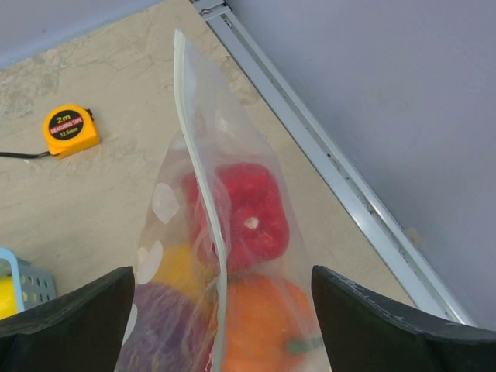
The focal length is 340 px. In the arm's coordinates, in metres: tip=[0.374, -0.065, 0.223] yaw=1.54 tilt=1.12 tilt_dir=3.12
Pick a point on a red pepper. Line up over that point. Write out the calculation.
Red pepper: pixel (257, 243)
Where the gripper would land: (224, 304)
Offset right in the image ≈ 0.023 m
Offset up in the image ≈ 0.029 m
Image right, in the arm's axes = (cos(yaw), sin(yaw)) = (cos(1.54), sin(1.54)) = (0.031, 1.000)
Image up, in the arm's axes = (-sin(yaw), cos(yaw)) = (-1.000, 0.031)
Move = offset right × image right + offset up × image up = 0.023 × (0.031, 1.000) + 0.029 × (-1.000, 0.031) = (-0.028, 0.024) m
Target = tip + move = (0.374, -0.065) + (-0.028, 0.024) = (0.346, -0.041) m
Length of the move = √((-0.028)² + 0.024²) = 0.037 m
Already lined up (within 0.02 m)? 0.037 ≥ 0.02, so no
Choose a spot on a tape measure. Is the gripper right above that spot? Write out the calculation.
Tape measure: pixel (68, 127)
Where the gripper would land: (224, 304)
Offset right in the image ≈ -0.177 m
Offset up in the image ≈ 0.191 m
Image right, in the arm's axes = (cos(yaw), sin(yaw)) = (cos(1.54), sin(1.54)) = (0.031, 1.000)
Image up, in the arm's axes = (-sin(yaw), cos(yaw)) = (-1.000, 0.031)
Move = offset right × image right + offset up × image up = -0.177 × (0.031, 1.000) + 0.191 × (-1.000, 0.031) = (-0.196, -0.171) m
Target = tip + move = (0.374, -0.065) + (-0.196, -0.171) = (0.178, -0.236) m
Length of the move = √((-0.196)² + (-0.171)²) = 0.260 m
Lined up (within 0.02 m)? 0.260 ≥ 0.02, so no
